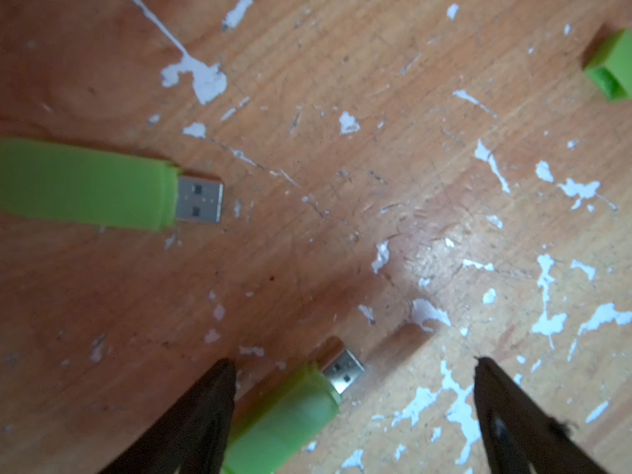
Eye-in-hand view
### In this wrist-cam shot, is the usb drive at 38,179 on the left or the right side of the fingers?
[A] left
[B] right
A

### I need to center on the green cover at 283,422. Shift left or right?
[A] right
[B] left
B

